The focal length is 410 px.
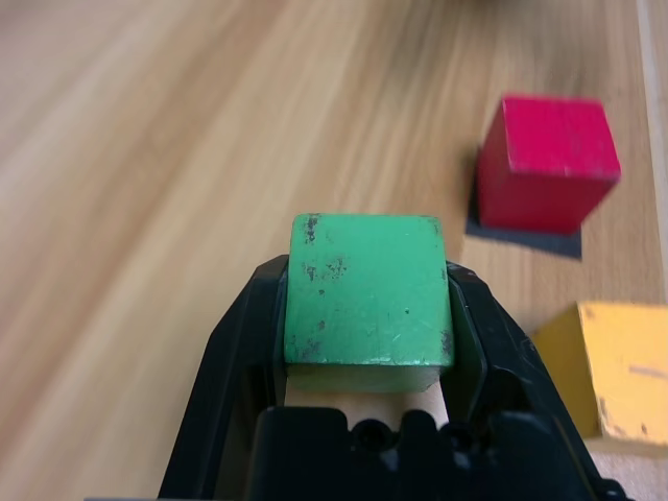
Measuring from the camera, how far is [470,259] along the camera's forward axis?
0.562 ft

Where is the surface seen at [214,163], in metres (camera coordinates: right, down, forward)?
(-0.060, -0.045, 0.205)

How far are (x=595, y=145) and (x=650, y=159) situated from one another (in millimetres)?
71

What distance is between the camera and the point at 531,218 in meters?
0.169

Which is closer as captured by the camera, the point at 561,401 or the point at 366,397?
the point at 561,401

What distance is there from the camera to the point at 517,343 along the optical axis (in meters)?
0.083

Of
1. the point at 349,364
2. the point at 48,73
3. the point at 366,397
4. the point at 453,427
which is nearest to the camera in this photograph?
the point at 453,427

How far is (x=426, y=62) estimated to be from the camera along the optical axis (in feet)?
0.779

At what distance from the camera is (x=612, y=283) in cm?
16.3

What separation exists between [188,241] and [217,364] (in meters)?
0.116

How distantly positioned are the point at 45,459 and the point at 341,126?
18.6cm

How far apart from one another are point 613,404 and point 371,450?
82 mm

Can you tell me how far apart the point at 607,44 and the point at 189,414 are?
0.290m

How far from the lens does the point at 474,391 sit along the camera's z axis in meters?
0.082

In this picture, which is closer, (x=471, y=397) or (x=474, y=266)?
(x=471, y=397)

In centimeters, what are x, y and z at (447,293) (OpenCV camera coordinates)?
(2.7, 1.0, 9.9)

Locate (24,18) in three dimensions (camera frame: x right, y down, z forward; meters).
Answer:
(-0.214, -0.162, 0.283)

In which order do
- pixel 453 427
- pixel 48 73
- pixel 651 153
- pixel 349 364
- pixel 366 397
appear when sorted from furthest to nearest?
pixel 48 73 → pixel 651 153 → pixel 366 397 → pixel 349 364 → pixel 453 427

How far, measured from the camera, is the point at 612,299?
15.9cm

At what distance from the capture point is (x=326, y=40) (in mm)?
253

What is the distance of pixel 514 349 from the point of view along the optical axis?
81 millimetres

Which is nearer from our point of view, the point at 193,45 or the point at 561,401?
the point at 561,401

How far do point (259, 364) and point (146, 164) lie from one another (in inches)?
6.56
